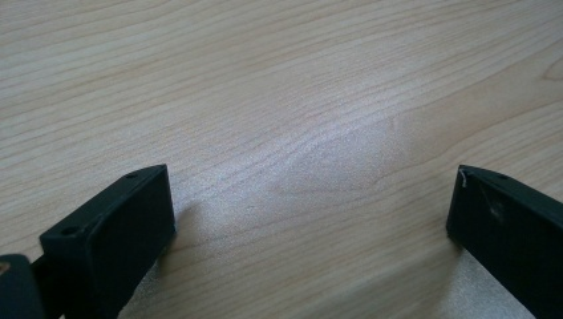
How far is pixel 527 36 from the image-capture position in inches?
5.51

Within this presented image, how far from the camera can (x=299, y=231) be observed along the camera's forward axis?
0.097 meters

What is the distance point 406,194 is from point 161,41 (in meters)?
0.127

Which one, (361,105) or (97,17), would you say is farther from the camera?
(97,17)

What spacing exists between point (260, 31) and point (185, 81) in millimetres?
45

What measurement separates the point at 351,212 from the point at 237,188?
41mm

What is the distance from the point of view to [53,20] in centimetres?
14.2

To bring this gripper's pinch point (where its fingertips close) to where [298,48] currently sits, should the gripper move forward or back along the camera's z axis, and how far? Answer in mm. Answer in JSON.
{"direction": "forward", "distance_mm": 21}

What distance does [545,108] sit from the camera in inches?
4.76

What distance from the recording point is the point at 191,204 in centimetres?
10.1

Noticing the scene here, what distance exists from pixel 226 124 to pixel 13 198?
79 mm

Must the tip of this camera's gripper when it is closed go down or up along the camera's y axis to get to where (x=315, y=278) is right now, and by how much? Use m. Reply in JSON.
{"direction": "down", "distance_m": 0.030}

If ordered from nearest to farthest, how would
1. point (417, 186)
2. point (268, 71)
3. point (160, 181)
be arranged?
point (160, 181), point (417, 186), point (268, 71)

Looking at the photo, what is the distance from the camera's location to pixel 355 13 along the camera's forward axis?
0.146m

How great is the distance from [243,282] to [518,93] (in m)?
0.137

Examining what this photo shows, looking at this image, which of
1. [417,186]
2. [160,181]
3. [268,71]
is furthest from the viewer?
[268,71]

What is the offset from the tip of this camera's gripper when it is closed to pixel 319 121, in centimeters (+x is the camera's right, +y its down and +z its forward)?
(0.6, -2.3, 0.3)

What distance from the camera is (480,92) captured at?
124 mm

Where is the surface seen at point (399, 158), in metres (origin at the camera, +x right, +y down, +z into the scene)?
(0.045, -0.001, 0.110)

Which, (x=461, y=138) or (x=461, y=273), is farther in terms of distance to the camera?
(x=461, y=138)

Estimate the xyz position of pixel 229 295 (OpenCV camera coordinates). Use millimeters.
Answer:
(-16, 42, 89)

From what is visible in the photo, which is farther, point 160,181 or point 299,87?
point 299,87

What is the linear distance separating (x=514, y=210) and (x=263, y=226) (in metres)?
0.069

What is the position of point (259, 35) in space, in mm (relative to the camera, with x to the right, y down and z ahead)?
(-11, -60, 138)

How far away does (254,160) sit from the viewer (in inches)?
4.30

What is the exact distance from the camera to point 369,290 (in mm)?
90

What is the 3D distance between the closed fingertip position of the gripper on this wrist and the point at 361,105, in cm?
3.9
